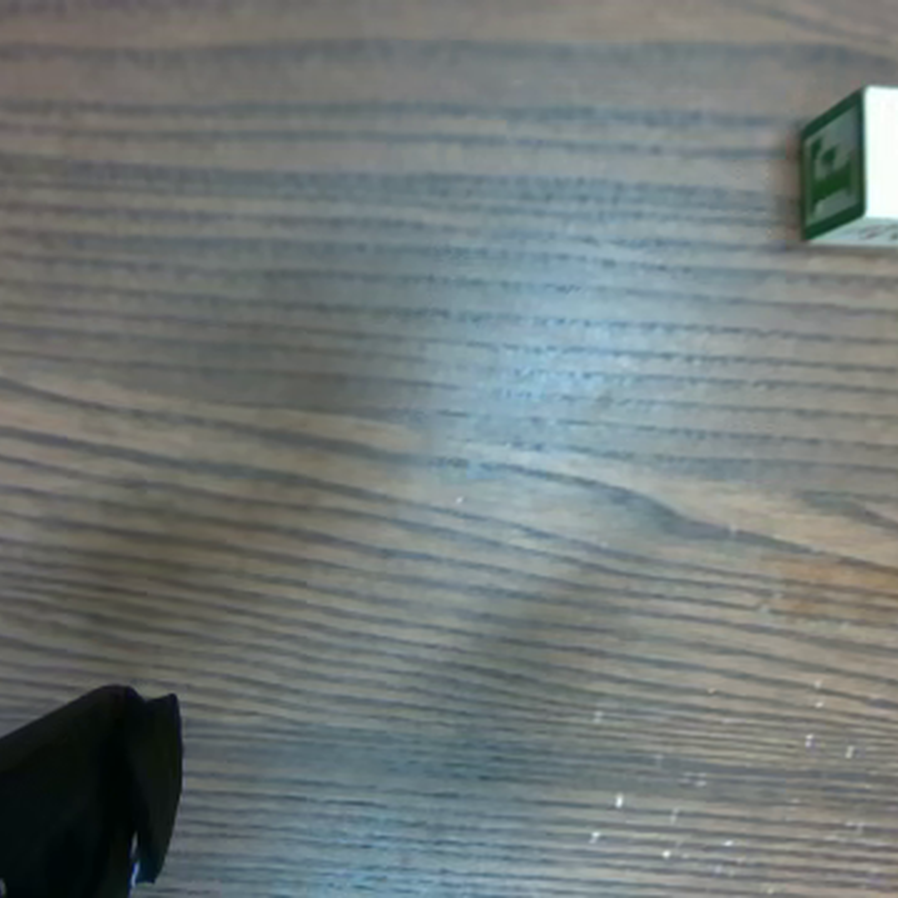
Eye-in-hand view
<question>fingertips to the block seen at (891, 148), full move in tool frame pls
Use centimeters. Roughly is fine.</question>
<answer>I'd say 8cm to the right, 5cm up and 12cm forward.</answer>
